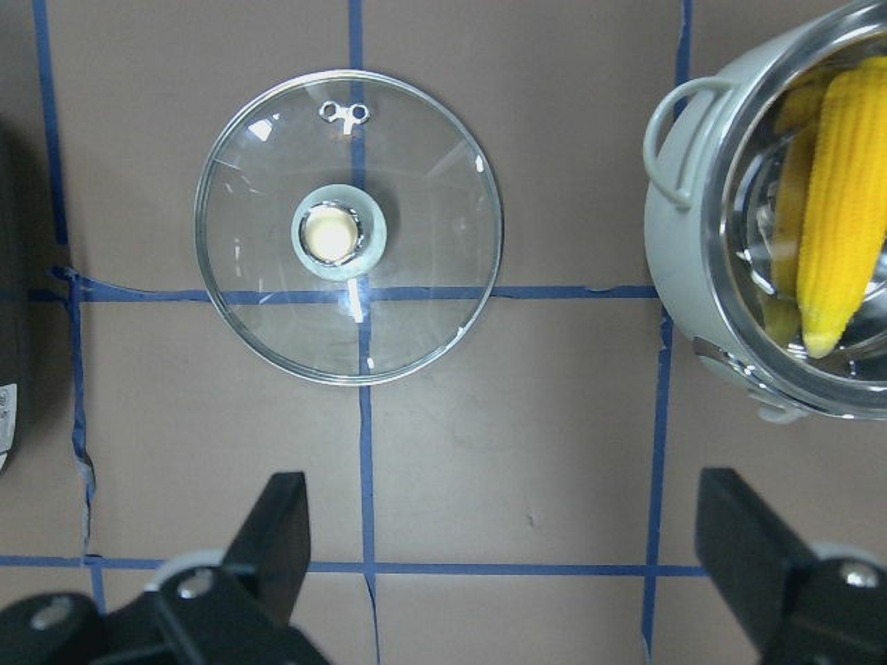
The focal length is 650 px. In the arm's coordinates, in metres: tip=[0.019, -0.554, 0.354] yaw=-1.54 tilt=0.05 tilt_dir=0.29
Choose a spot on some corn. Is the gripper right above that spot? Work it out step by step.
Corn: pixel (846, 214)
Going straight down, the gripper lands at: (486, 310)
Error right in the picture ≈ 0.221 m
Error up in the picture ≈ 0.069 m
Picture right, in the arm's axes = (cos(yaw), sin(yaw)) = (cos(-1.54), sin(-1.54)) = (0.031, -1.000)
Picture up, in the arm's axes = (-sin(yaw), cos(yaw)) = (1.000, 0.031)
Move = error right · picture right + error up · picture up = 0.221 · (0.031, -1.000) + 0.069 · (1.000, 0.031) = (0.076, -0.219) m
Goal = tip + move = (0.019, -0.554) + (0.076, -0.219) = (0.095, -0.773) m
Distance to move = √(0.076² + (-0.219)²) = 0.232 m
Lined up (within 0.02 m)? 0.232 ≥ 0.02, so no
